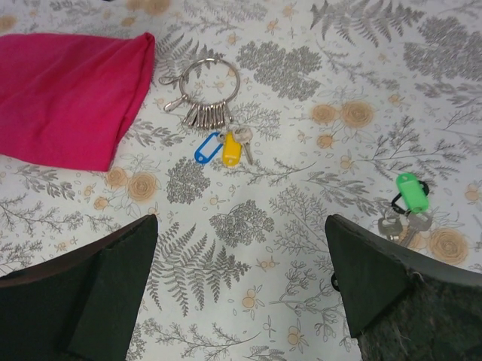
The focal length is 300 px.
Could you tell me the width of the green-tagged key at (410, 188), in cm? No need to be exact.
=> Approx. 2 cm.
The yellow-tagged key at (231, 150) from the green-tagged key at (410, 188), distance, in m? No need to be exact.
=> Approx. 0.21 m.
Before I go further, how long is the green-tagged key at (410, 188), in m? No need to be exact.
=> Approx. 0.05 m.
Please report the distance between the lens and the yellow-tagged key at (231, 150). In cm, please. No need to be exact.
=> Approx. 37 cm.
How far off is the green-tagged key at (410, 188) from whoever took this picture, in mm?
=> Approx. 327 mm.
